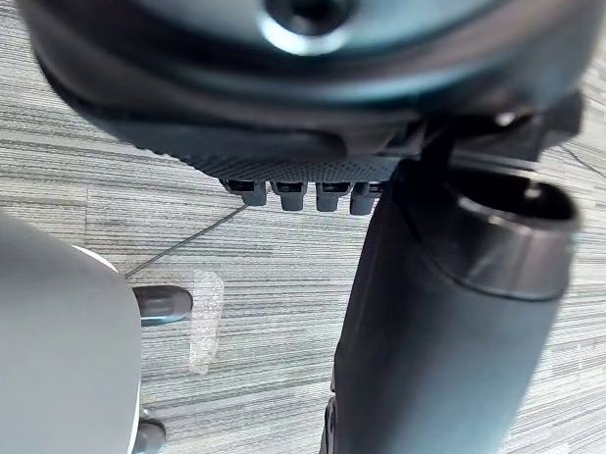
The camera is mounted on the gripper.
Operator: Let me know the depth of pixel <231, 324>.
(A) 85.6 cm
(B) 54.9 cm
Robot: B
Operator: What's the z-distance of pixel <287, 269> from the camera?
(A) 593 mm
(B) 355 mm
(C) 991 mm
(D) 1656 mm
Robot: A
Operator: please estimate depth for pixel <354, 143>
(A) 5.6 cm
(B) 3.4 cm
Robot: A
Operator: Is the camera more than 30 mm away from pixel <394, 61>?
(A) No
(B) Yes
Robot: B
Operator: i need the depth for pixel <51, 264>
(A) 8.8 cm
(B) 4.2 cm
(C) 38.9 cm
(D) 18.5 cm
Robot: D
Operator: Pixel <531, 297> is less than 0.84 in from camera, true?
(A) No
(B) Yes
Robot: A
